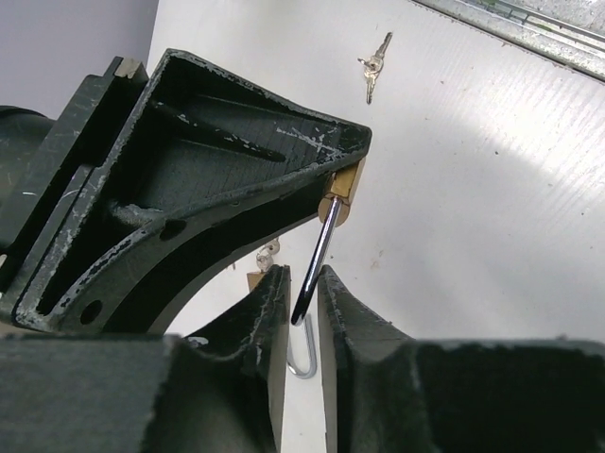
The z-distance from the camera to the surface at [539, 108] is 24.3 centimetres.
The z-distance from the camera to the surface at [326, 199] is 14.4 centimetres.
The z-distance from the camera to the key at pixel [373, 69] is 32.6 centimetres.
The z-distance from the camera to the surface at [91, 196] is 10.8 centimetres.
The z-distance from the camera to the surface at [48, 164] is 11.2 centimetres.
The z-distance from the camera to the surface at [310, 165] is 13.4 centimetres.
